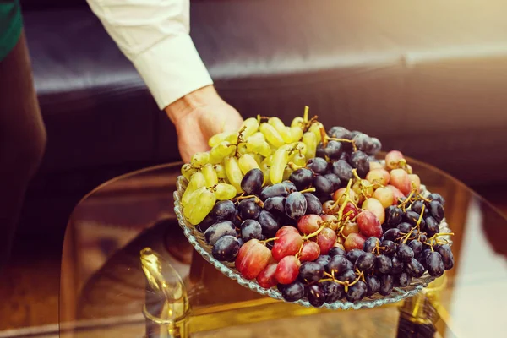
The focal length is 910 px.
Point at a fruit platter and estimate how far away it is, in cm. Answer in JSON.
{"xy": [313, 214], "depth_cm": 105.2}
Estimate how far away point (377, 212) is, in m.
1.071
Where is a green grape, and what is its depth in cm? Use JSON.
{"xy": [198, 205], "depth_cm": 104.3}
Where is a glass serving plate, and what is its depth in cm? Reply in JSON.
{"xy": [273, 292], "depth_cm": 100.2}
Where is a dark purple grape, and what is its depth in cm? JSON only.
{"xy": [219, 231], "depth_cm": 102.4}
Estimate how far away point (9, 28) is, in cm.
125.0
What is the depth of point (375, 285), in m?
0.996
